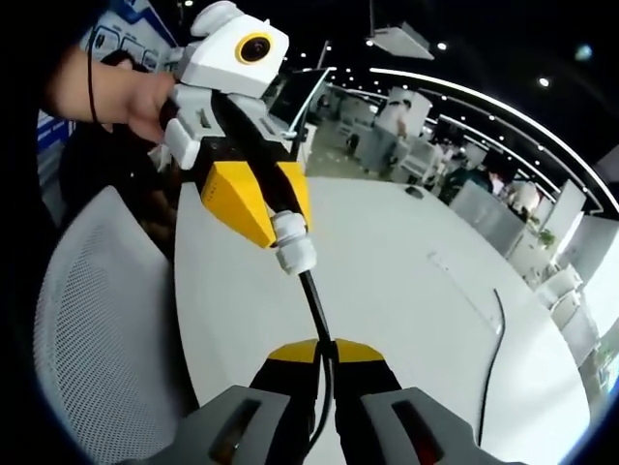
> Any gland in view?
yes
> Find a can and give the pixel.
I can't answer that: there isn't a can in the photo.
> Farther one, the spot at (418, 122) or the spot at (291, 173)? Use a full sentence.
Between the spot at (418, 122) and the spot at (291, 173), the more distant from the lens is the spot at (418, 122).
